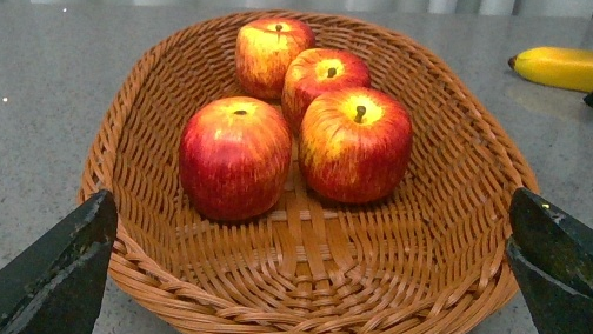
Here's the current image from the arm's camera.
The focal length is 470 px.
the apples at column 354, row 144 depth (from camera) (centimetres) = 26.7
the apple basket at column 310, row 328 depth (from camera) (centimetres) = 16.5
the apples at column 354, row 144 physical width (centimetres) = 6.7
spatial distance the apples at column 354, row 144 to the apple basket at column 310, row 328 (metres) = 0.122
